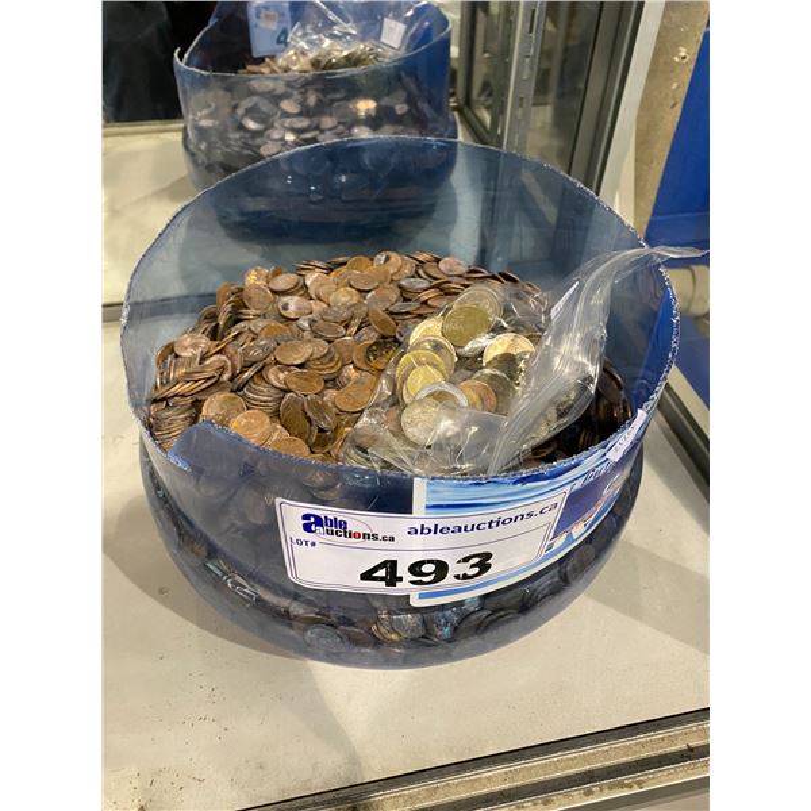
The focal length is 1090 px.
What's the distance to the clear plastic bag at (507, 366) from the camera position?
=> 51.1 cm from the camera.
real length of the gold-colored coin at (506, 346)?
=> It measures roughly 2.4 cm.
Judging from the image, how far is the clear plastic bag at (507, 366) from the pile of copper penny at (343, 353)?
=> About 8.5 cm.
